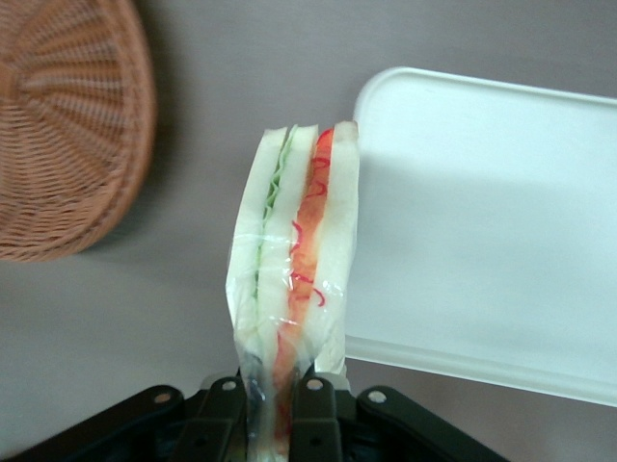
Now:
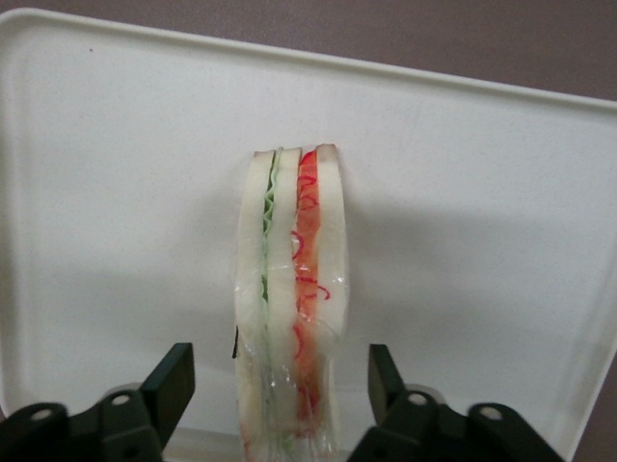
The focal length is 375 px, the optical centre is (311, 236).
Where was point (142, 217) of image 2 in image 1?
[438, 204]
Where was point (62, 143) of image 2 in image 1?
[392, 152]
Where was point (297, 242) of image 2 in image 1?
moved
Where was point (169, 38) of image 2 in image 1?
[489, 81]
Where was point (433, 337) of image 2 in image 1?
out of view
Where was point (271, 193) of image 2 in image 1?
moved
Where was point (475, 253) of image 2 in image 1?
out of view
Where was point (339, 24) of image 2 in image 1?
out of view
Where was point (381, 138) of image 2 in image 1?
out of view
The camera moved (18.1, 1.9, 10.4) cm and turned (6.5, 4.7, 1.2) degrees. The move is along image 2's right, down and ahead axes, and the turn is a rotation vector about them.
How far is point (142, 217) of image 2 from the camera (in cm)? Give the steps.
Same point in image 1: (438, 204)
Lens distortion: small
With the camera's turn undone = (438, 204) rotated by (-6.5, -4.7, -1.2) degrees = (404, 245)
Shift in x = 404 - 142 = 262 px
Pixels from centre = 404 - 311 = 93 px
Depth = (focal length * move right - pixels from centre * move ahead) / shift = (375 * 18.1 - 93 * 10.4) / 262 = (6787.5 - 967.2) / 262 = 5820.3 / 262 = 22.2 cm
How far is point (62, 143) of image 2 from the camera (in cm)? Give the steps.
Same point in image 1: (392, 152)
Lens distortion: small
With the camera's turn undone = (392, 152) rotated by (-6.5, -4.7, -1.2) degrees = (358, 195)
Shift in x = 358 - 62 = 296 px
Pixels from centre = 358 - 311 = 47 px
Depth = (focal length * move right - pixels from centre * move ahead) / shift = (375 * 18.1 - 47 * 10.4) / 296 = (6787.5 - 488.8) / 296 = 6298.7 / 296 = 21.3 cm
